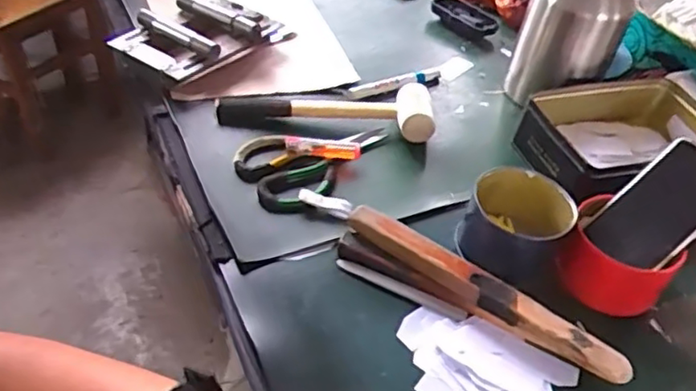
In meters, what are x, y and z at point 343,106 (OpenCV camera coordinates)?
(-0.005, -0.110, 0.781)

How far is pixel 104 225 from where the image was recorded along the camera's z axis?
62.00 inches

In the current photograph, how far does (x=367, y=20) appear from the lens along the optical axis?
1005 millimetres

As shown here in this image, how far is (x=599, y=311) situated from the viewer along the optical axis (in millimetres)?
619

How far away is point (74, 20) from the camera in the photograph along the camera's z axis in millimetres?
1766

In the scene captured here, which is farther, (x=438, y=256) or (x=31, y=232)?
(x=31, y=232)

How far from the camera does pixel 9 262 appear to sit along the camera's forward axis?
5.195 feet

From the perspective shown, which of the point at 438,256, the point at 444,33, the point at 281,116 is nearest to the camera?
the point at 438,256

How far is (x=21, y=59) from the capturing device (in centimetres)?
169.8

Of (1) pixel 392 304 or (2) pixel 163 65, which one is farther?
(2) pixel 163 65

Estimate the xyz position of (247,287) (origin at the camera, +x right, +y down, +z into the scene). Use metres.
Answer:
(-0.095, 0.087, 0.596)

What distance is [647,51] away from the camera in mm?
951

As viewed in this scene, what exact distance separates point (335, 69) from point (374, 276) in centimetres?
37.2

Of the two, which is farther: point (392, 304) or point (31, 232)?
point (31, 232)

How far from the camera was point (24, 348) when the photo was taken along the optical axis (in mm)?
387

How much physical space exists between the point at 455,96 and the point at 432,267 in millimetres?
333

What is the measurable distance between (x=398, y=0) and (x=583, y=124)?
402mm

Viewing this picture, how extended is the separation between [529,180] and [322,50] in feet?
1.312

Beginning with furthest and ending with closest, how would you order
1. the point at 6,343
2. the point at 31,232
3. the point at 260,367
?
the point at 31,232, the point at 260,367, the point at 6,343

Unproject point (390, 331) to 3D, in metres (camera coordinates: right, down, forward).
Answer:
(0.038, 0.122, 0.567)

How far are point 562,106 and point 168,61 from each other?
50.2 centimetres

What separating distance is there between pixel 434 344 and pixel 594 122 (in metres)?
0.424

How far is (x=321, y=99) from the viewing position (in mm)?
793
